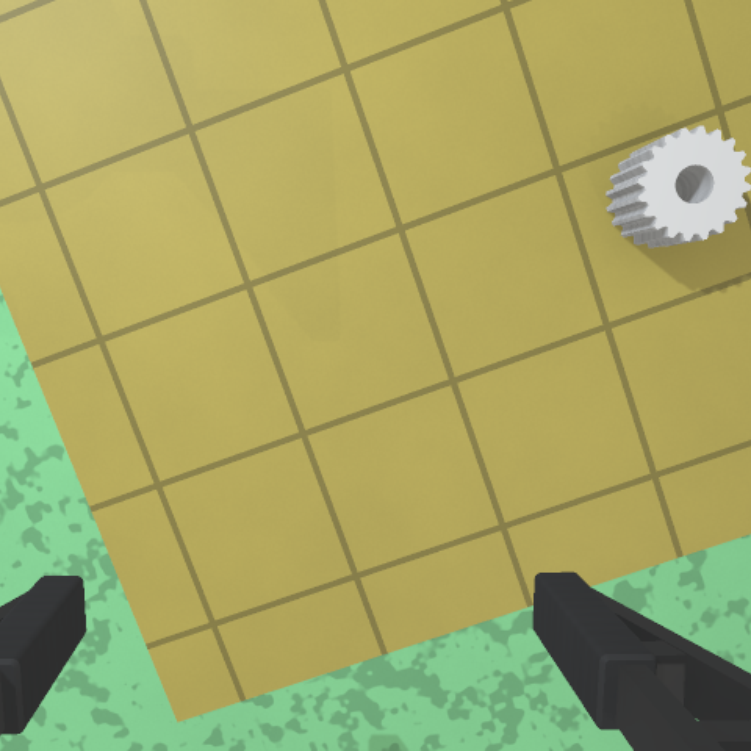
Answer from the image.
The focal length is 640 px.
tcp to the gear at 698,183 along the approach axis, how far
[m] 0.068 metres more.
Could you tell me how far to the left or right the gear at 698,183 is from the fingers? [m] 0.095 metres right, more or less.
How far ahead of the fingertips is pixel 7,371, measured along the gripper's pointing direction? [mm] Estimated 83 millimetres.
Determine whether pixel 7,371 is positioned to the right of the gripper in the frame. no
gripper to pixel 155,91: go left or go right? Left, no doubt.
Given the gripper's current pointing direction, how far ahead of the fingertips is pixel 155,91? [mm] Pixel 155,91 is 84 millimetres ahead.
